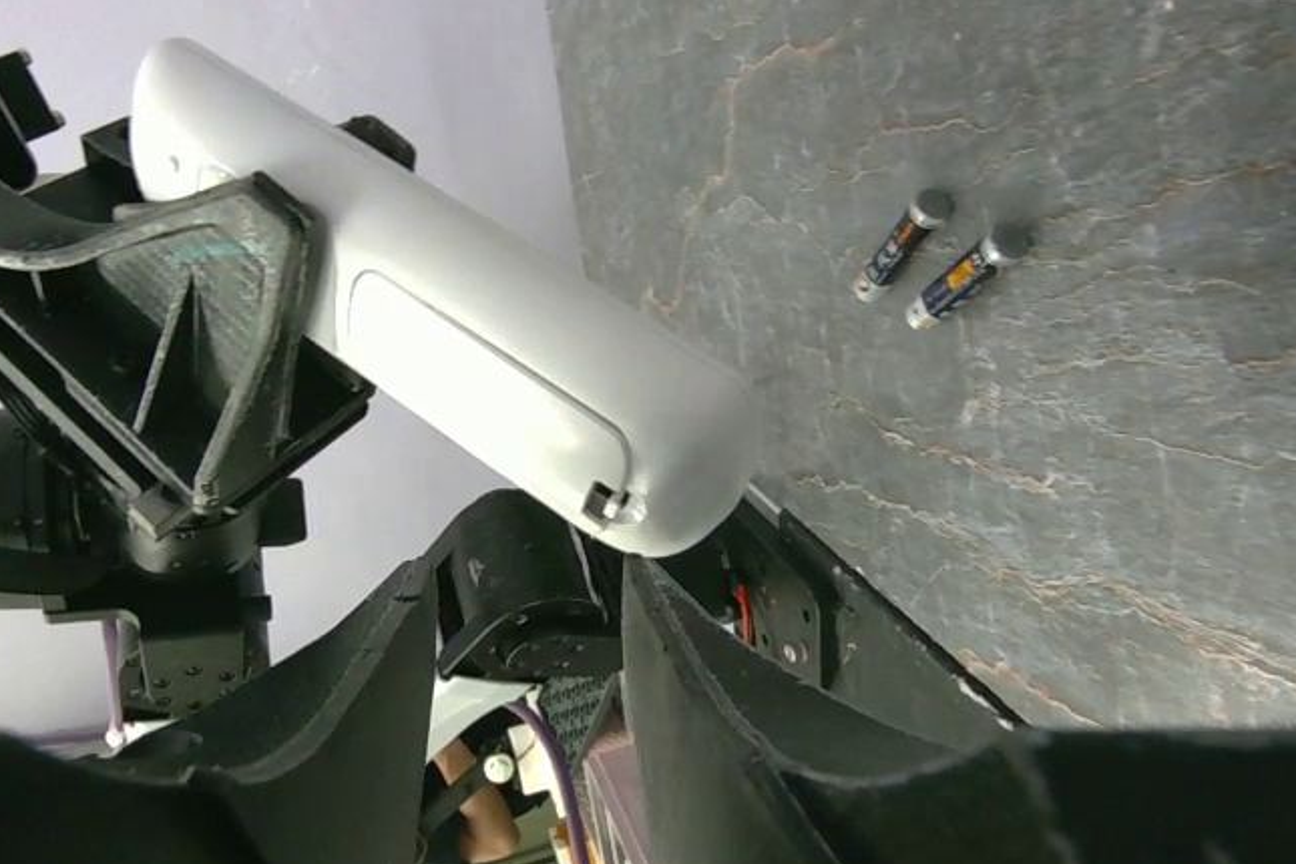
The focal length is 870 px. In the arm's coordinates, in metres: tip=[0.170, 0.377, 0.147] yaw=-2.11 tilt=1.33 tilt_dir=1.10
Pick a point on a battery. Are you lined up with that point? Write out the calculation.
Battery: at (927, 213)
Going straight down, the gripper lands at: (1211, 424)
Offset right in the picture ≈ -0.086 m
Offset up in the picture ≈ -0.013 m (measured parallel to the ground, though from here the point appears above the landing spot)
Picture right, in the arm's axes = (cos(yaw), sin(yaw)) = (cos(-2.11), sin(-2.11)) = (-0.513, -0.858)
Picture up, in the arm's axes = (-sin(yaw), cos(yaw)) = (0.858, -0.513)
Move = offset right × picture right + offset up × picture up = -0.086 × (-0.513, -0.858) + (-0.013) × (0.858, -0.513) = (0.033, 0.080) m
Target = tip + move = (0.170, 0.377) + (0.033, 0.080) = (0.203, 0.457) m
Distance to move = √(0.033² + 0.080²) = 0.087 m
Lined up (within 0.02 m)? 0.087 ≥ 0.02, so no
